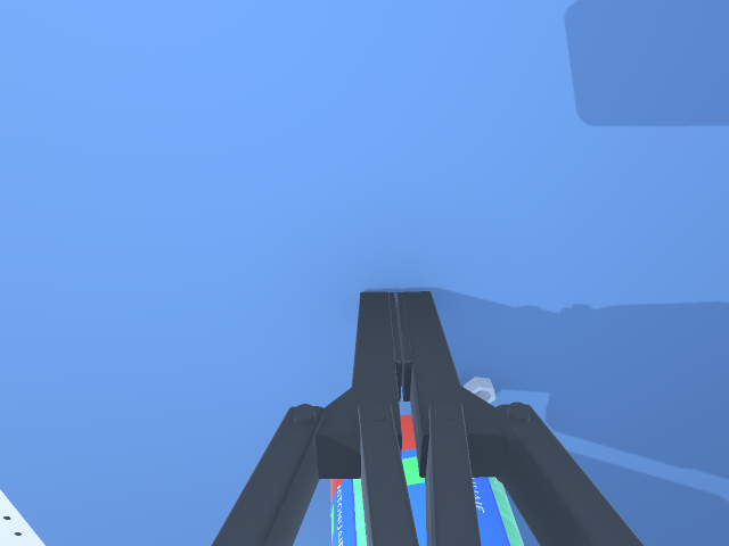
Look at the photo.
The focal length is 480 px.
- distance camera pixel (689, 154)
Roughly is fine.
- roughly 13 centimetres
- In this picture, how far from the camera is pixel (447, 101)? Roughly is fine.
- roughly 12 centimetres
- How far away from the viewer does the nut at (482, 385) sit? Roughly is fine.
- roughly 17 centimetres
- Is pixel (504, 112) less than 20 centimetres away from where the picture was taken? (Y/N)
- Y
- How far does pixel (310, 183) lie from the point of view of this shot? Roughly is fine.
- roughly 13 centimetres
- In three-dimensional space, how far apart are the nut at (482, 385) and pixel (689, 154)? Roughly is fine.
- roughly 9 centimetres
- For this image, determine the depth of pixel (471, 345). Roughly is fine.
- roughly 16 centimetres
- closer to camera: pixel (533, 481) or pixel (582, 399)?
- pixel (533, 481)
